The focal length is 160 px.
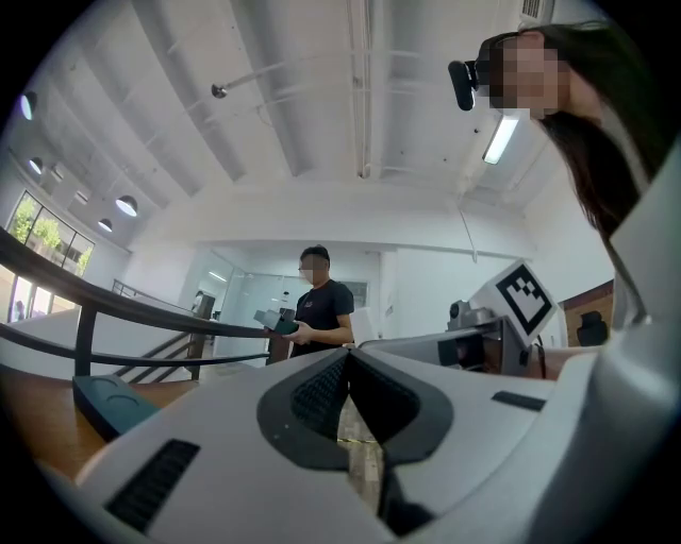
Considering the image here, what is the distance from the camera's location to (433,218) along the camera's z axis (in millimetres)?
2045

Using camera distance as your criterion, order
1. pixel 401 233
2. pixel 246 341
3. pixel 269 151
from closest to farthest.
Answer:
pixel 401 233
pixel 269 151
pixel 246 341

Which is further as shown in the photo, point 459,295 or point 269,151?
point 269,151

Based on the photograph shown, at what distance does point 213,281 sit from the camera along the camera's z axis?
3.169 meters

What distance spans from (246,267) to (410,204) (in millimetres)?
4042

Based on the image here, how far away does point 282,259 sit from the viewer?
388.9 cm

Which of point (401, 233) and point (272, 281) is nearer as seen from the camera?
point (401, 233)

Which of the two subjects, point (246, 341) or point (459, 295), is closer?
point (459, 295)

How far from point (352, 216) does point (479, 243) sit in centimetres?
184.3

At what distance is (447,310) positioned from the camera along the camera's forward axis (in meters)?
1.631

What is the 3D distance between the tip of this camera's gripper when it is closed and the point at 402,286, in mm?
1809

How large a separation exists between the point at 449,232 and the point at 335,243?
1569 millimetres

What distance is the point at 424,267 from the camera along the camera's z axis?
6.055 ft

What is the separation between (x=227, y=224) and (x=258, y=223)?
660mm

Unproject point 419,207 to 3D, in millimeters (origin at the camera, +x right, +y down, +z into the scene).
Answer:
(1115, -927, 2134)

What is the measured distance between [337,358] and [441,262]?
7.062ft

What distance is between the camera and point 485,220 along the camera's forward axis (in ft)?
6.601

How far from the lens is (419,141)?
1796mm

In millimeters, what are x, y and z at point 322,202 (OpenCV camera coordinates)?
(-305, -1024, 2275)

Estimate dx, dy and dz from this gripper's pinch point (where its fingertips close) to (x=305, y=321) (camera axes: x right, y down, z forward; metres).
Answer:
(-0.240, 0.261, 0.848)

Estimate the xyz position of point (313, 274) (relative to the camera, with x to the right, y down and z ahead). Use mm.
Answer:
(-198, 25, 1045)

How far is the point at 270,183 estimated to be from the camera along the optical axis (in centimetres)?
261.5

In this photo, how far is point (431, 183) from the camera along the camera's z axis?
7.534 feet

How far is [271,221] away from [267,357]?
1.831 metres

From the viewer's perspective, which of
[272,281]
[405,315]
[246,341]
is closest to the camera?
[405,315]

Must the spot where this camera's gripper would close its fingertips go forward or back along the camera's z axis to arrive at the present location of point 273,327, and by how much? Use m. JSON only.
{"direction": "forward", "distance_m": 0.550}

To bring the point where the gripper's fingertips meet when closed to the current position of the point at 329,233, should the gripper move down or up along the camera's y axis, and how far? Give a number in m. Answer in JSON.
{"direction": "up", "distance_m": 0.542}
